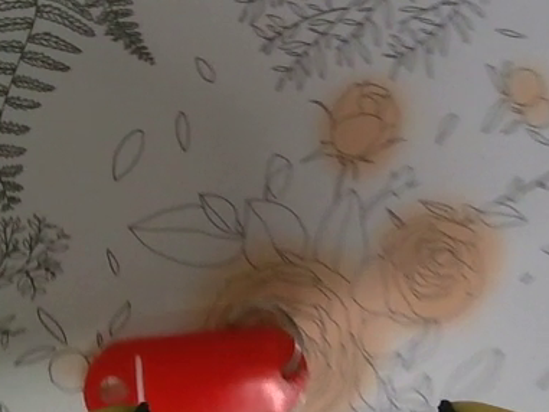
Operator: Give an estimate of the distance between the red-headed key seen at (199, 376) and the flowered table seen at (512, 49). Give it in metres. A rough figure will do.
Robot: The distance is about 0.11 metres.
Operator: The red-headed key seen at (199, 376) — depth, in metres? A rough figure will do.
Robot: It's roughly 0.12 metres from the lens.
Operator: distance camera the flowered table seen at (512, 49)
Give it in metres. A rough figure will do.
Robot: 0.14 metres, roughly.
